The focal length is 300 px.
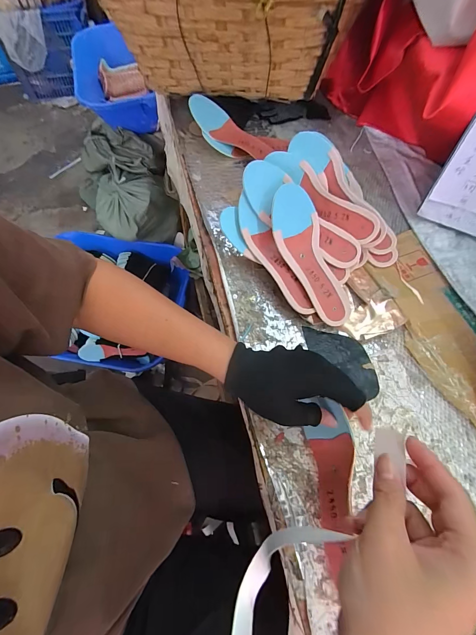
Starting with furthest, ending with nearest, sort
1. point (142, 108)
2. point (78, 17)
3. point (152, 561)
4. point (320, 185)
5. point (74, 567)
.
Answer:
point (78, 17), point (142, 108), point (320, 185), point (152, 561), point (74, 567)

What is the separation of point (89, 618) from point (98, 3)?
2788 millimetres

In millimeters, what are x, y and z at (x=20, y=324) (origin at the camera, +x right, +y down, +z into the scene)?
(-183, 6, 250)

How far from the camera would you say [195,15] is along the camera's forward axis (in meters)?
0.469

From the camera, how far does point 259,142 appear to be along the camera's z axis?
577mm

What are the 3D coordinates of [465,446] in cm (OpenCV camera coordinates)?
(27.2, 15.5, 35.6)

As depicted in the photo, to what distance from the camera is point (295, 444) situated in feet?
1.139

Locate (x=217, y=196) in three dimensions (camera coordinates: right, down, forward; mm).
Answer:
(-37, -221, 541)

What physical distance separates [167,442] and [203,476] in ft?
0.284

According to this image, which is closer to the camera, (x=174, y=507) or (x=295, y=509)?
(x=295, y=509)

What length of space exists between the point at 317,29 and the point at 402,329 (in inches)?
19.40

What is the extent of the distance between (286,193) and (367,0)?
16.63 inches

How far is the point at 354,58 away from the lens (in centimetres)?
61.9

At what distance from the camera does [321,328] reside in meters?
0.420

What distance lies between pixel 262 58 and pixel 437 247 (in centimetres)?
43.6

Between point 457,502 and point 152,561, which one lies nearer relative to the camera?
point 457,502

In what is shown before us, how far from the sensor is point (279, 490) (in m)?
0.326

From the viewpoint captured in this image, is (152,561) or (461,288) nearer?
(152,561)

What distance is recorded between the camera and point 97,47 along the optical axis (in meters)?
1.220

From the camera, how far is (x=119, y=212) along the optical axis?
111.4 centimetres

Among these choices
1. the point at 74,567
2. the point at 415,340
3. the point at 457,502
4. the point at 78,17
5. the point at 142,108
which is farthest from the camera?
the point at 78,17

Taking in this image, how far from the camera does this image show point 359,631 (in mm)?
158

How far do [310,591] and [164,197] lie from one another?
3.726 feet
